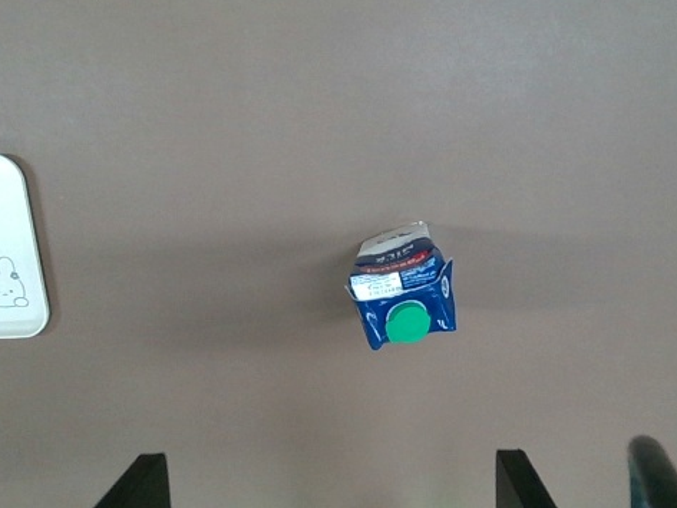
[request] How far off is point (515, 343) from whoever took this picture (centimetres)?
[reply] Around 61.9 centimetres
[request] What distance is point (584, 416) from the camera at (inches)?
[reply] Around 24.7 inches
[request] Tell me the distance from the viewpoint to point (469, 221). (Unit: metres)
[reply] Around 0.597 metres
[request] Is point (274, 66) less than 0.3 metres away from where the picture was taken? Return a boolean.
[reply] False
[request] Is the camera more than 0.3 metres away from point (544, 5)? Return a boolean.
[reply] True
